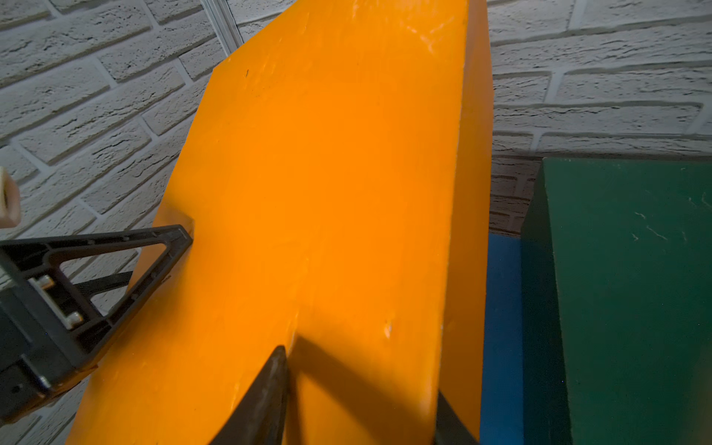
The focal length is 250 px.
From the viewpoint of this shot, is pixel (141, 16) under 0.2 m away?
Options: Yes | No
No

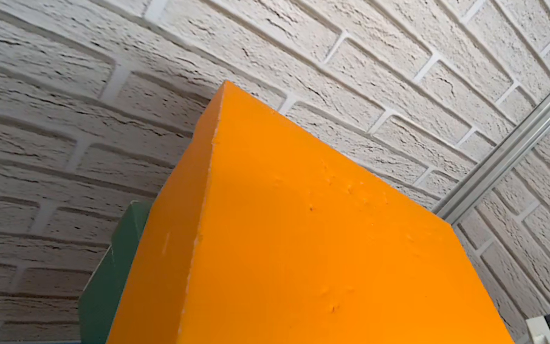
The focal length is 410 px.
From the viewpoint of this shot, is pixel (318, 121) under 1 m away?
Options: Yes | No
Yes

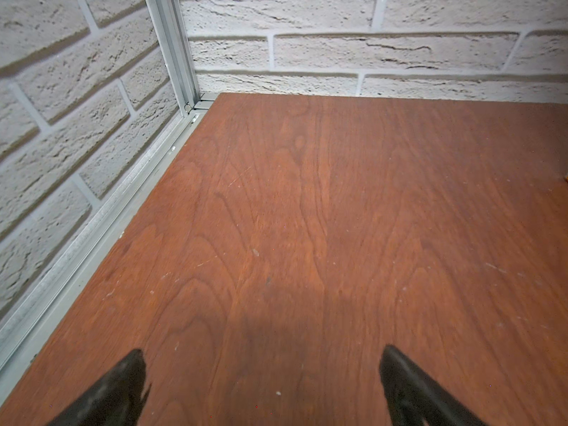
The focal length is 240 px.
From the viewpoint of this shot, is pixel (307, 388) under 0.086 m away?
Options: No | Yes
No

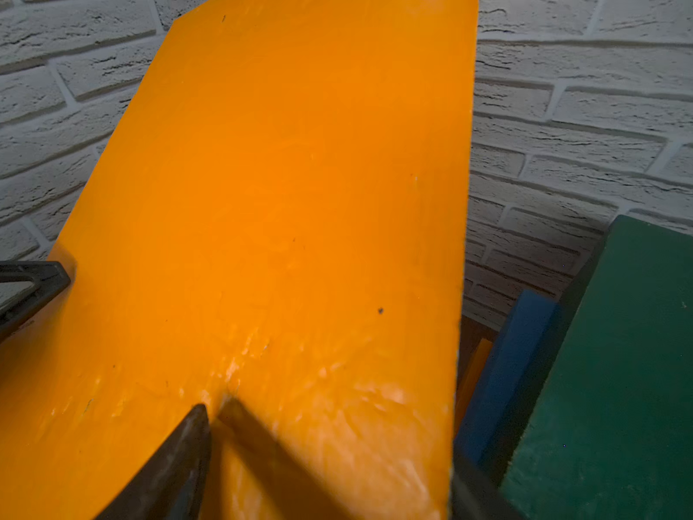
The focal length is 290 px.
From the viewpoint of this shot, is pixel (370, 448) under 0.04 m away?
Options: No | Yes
No

